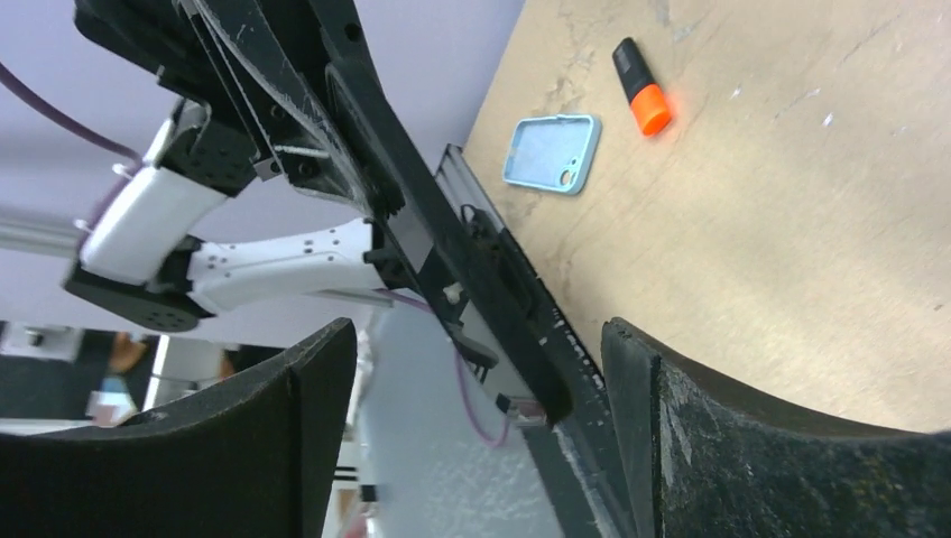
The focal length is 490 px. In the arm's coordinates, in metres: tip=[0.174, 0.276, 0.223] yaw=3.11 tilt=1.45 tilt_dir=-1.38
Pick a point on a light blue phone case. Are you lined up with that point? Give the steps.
Light blue phone case: pixel (553, 145)
Spot straight below the gripper: (492, 328)
Error right in the picture ≈ -0.202 m, after correcting for the viewing angle (in raw pixels, the point is right of the landing spot)
Error up in the picture ≈ 0.290 m
Picture right, in the arm's axes = (cos(yaw), sin(yaw)) = (cos(3.11), sin(3.11)) = (-1.000, 0.032)
Picture up, in the arm's axes = (-sin(yaw), cos(yaw)) = (-0.032, -1.000)
Move = error right · picture right + error up · picture up = -0.202 · (-1.000, 0.032) + 0.290 · (-0.032, -1.000) = (0.193, -0.296) m
Goal = tip + move = (0.174, 0.276) + (0.193, -0.296) = (0.367, -0.020) m
Distance to move = √(0.193² + (-0.296)²) = 0.353 m
Lined up (within 0.02 m)? 0.353 ≥ 0.02, so no
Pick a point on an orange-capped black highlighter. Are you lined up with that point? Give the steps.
Orange-capped black highlighter: pixel (642, 90)
Spot straight below the gripper: (492, 328)
Error right in the picture ≈ -0.072 m, after correcting for the viewing angle (in raw pixels, the point is right of the landing spot)
Error up in the picture ≈ 0.248 m
Picture right, in the arm's axes = (cos(yaw), sin(yaw)) = (cos(3.11), sin(3.11)) = (-1.000, 0.032)
Picture up, in the arm's axes = (-sin(yaw), cos(yaw)) = (-0.032, -1.000)
Move = error right · picture right + error up · picture up = -0.072 · (-1.000, 0.032) + 0.248 · (-0.032, -1.000) = (0.064, -0.250) m
Goal = tip + move = (0.174, 0.276) + (0.064, -0.250) = (0.238, 0.026) m
Distance to move = √(0.064² + (-0.250)²) = 0.258 m
Lined up (within 0.02 m)? 0.258 ≥ 0.02, so no
